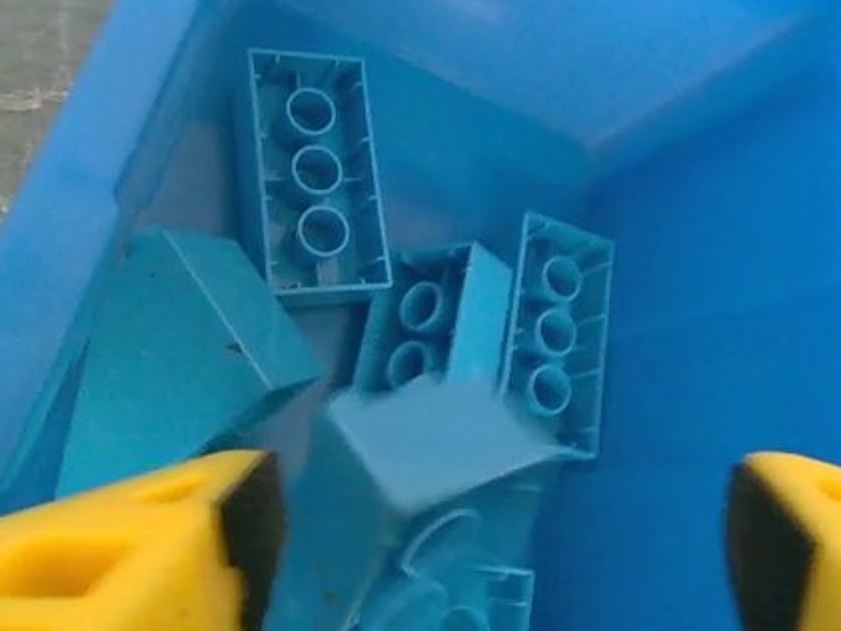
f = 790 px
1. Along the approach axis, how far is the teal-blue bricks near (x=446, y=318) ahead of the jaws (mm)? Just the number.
102
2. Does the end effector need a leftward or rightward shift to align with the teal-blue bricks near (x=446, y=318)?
left
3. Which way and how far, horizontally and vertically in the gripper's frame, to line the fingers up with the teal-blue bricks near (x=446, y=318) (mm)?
16 to the left, then 46 down
